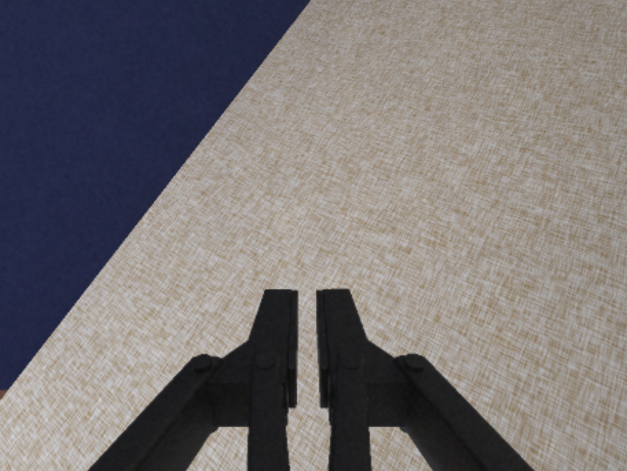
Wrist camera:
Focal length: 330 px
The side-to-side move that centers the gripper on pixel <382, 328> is 3.2in right.
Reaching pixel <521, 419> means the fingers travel 7.4in right, 7.9in down and 4.6in forward.
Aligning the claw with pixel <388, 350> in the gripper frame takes 3.3in right and 7.2in down.
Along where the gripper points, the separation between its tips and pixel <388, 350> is 6.8in.
